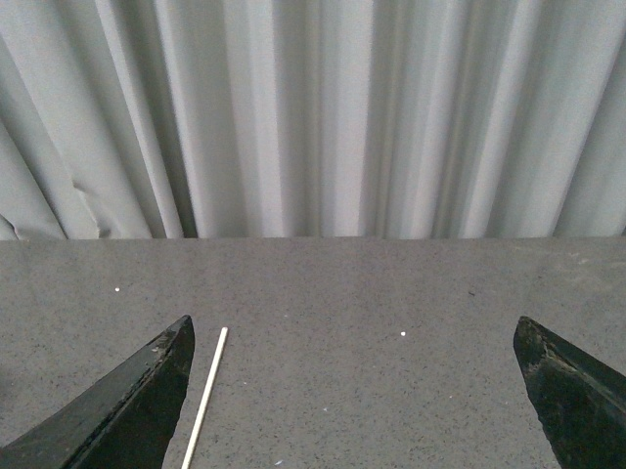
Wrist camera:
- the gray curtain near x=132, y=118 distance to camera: 58 cm.
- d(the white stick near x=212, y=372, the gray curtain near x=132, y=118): 39 cm.
